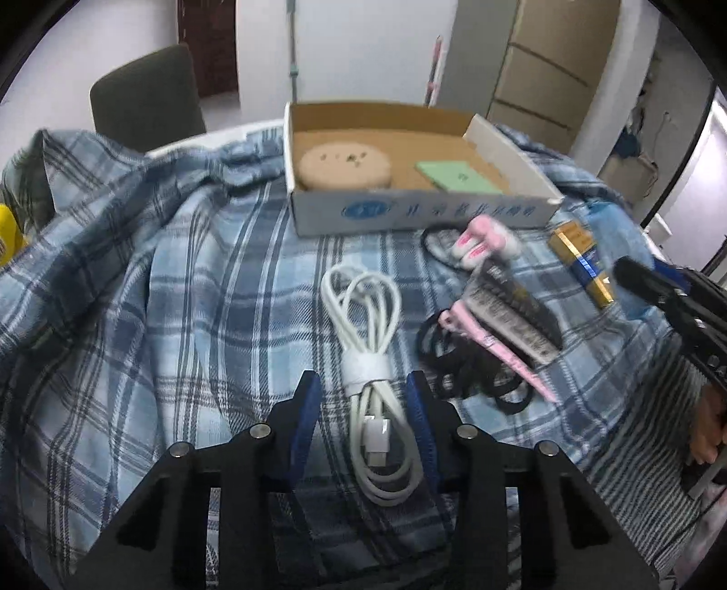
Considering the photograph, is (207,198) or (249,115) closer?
(207,198)

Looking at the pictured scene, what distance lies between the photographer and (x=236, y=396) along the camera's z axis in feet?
0.376

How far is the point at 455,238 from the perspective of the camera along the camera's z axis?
0.203 meters

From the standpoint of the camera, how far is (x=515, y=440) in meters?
0.123

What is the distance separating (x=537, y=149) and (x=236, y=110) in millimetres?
3196

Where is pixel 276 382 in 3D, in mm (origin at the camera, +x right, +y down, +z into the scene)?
(-44, 39, 133)

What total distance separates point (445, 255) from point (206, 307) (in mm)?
157

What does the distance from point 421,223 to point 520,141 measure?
0.379 m

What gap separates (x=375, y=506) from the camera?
10.2 centimetres

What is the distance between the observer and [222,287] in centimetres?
15.3

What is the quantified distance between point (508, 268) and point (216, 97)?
165.38 inches

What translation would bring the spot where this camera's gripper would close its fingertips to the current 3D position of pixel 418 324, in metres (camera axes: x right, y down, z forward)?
(0.032, -0.024, 0.028)

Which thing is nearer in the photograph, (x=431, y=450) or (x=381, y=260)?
(x=431, y=450)

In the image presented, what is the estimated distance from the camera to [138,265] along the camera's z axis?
13.1 centimetres

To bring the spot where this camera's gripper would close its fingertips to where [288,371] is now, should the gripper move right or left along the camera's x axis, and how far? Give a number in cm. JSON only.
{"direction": "left", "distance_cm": 3.8}

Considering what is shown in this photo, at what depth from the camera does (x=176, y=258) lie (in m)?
0.145

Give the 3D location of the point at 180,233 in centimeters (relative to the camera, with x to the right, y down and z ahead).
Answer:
(-11.9, -4.8, 14.9)

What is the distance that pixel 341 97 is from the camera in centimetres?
104.4

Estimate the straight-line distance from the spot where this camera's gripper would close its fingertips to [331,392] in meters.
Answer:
0.017

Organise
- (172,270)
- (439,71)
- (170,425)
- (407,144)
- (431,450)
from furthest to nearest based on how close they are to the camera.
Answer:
(439,71)
(407,144)
(172,270)
(170,425)
(431,450)

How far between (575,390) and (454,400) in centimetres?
9.8

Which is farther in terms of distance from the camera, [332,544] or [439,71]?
[439,71]

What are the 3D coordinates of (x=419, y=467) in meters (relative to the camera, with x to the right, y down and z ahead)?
(0.025, 0.070, 0.106)

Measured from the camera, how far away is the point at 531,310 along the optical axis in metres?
0.131

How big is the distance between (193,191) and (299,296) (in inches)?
4.76

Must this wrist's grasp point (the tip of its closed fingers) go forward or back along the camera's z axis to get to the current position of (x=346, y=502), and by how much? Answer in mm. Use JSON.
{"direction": "back", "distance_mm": 29}

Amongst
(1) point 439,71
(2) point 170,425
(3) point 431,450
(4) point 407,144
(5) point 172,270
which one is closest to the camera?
(3) point 431,450
